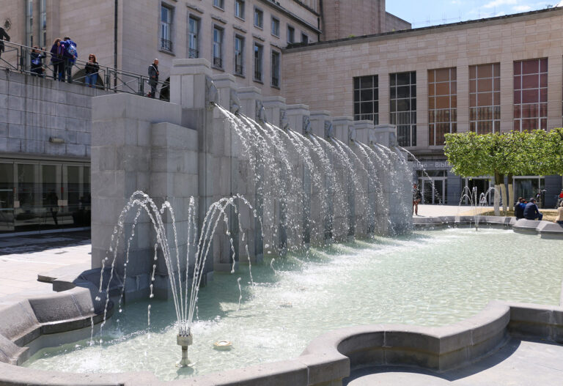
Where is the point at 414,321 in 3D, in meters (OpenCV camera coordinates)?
(1.98, 1.91, 7.03)

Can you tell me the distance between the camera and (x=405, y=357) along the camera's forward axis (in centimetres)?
561

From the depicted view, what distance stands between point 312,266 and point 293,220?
3162 mm

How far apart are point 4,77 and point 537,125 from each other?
38407mm

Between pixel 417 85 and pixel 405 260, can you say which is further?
pixel 417 85

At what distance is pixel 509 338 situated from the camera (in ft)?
21.8

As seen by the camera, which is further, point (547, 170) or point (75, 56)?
point (547, 170)

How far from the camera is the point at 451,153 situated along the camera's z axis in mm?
30688

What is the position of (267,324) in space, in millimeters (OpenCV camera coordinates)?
(-208, 1911, 6883)

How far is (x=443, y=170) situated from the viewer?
140 feet

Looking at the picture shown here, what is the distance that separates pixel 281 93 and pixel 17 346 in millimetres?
45439

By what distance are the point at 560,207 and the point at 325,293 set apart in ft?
46.5

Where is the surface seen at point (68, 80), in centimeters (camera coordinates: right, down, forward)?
(-807, -428, 1792)

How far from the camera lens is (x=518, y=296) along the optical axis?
8586 mm

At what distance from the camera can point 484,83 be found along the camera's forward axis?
41.3 meters

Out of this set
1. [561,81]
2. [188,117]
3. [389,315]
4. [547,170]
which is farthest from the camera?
[561,81]

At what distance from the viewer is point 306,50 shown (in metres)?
47.7

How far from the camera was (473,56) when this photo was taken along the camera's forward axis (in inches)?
1624

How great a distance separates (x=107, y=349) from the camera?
595cm

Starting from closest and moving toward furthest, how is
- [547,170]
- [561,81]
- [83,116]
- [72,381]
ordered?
[72,381] < [83,116] < [547,170] < [561,81]

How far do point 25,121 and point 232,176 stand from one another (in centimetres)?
933

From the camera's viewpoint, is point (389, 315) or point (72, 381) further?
point (389, 315)

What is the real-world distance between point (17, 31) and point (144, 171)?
3129 cm
